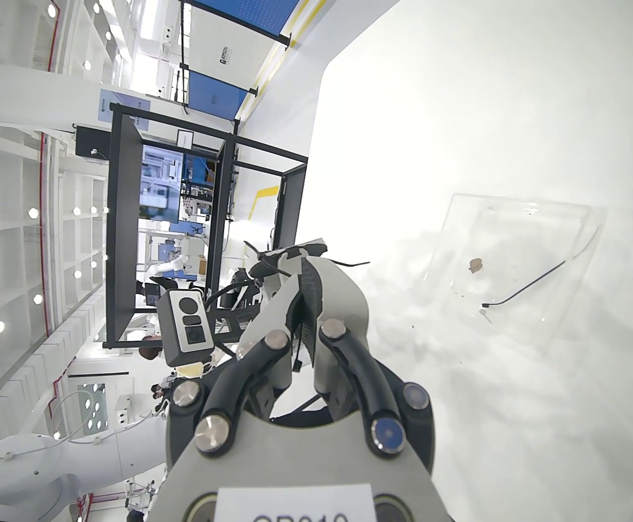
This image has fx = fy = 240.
In the real scene, the small brown scrap at x=475, y=265 and pixel x=209, y=42 are separated by two thousand nine hundred seventy-three millimetres, point to point.
From the look of it, pixel x=318, y=193 is five hundred four millimetres from the camera.
The depth of pixel x=572, y=139 is one hundred sixty-six millimetres.
Relative to pixel x=465, y=34, pixel x=209, y=42 is further back by one thousand eight hundred eighty millimetres.
